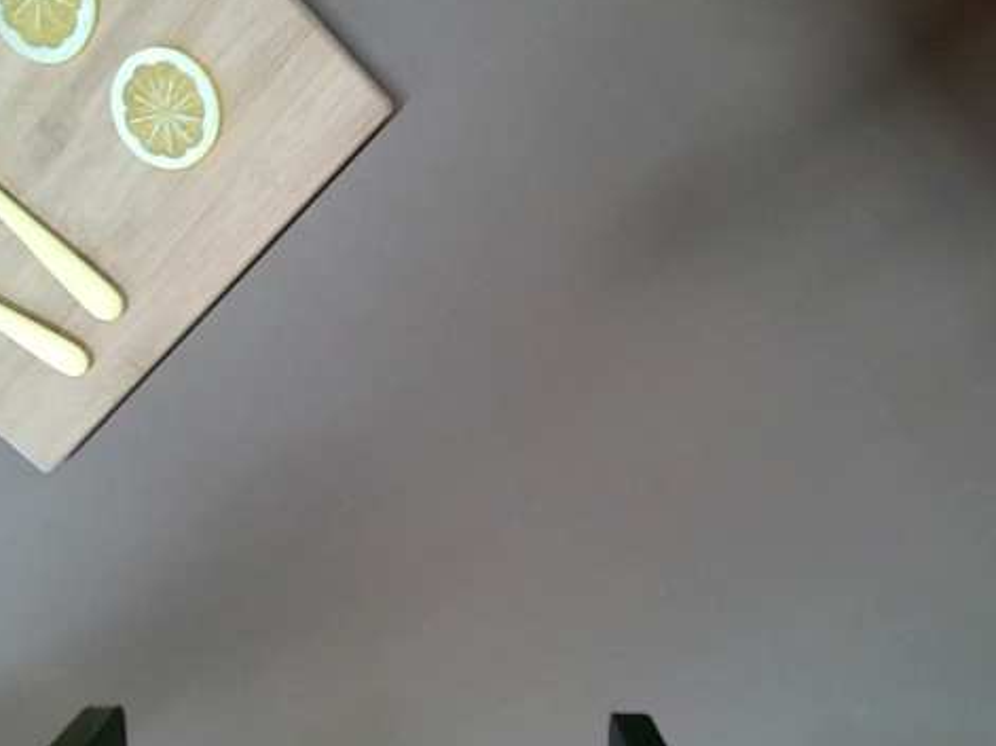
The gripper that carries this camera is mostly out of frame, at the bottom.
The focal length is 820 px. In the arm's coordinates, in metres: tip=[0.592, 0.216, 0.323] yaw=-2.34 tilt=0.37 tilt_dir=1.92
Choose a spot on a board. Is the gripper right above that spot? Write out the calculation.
Board: pixel (64, 174)
Spot straight below the gripper: (500, 285)
Offset right in the image ≈ -0.239 m
Offset up in the image ≈ 0.059 m
Image right, in the arm's axes = (cos(yaw), sin(yaw)) = (cos(-2.34), sin(-2.34)) = (-0.696, -0.718)
Image up, in the arm's axes = (-sin(yaw), cos(yaw)) = (0.718, -0.696)
Move = offset right × image right + offset up × image up = -0.239 × (-0.696, -0.718) + 0.059 × (0.718, -0.696) = (0.209, 0.131) m
Target = tip + move = (0.592, 0.216) + (0.209, 0.131) = (0.801, 0.347) m
Distance to move = √(0.209² + 0.131²) = 0.247 m
Lined up (within 0.02 m)? 0.247 ≥ 0.02, so no
